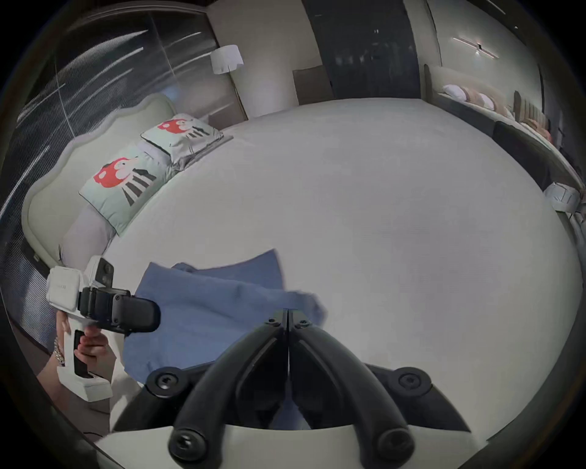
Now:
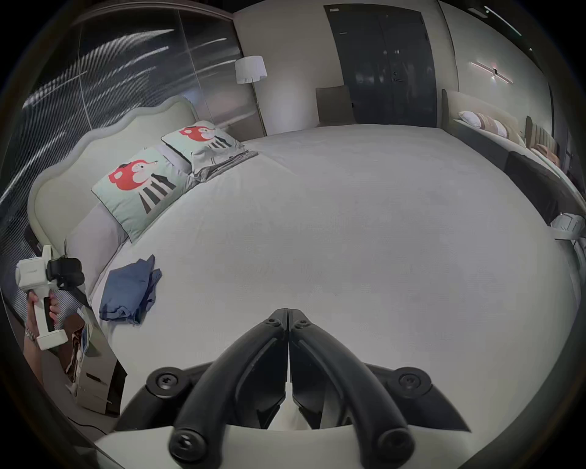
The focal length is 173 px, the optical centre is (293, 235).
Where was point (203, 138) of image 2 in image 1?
[181, 130]
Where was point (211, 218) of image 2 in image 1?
[185, 198]
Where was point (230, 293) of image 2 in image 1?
[193, 257]
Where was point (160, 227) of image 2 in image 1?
[143, 216]
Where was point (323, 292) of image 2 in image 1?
[272, 243]
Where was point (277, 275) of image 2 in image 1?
[234, 234]
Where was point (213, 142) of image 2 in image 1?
[191, 132]
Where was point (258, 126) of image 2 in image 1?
[237, 112]
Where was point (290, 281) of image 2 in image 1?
[243, 238]
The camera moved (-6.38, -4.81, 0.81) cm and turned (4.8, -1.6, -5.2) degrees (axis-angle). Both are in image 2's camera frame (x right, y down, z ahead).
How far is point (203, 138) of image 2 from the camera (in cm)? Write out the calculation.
Match in image 1: (181, 130)
Lens distortion: too large to triangulate
Depth by eye ≈ 85.7 cm
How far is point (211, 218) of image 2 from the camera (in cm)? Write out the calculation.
Match in image 1: (185, 198)
Lens distortion: too large to triangulate
Depth by eye ≈ 44.0 cm
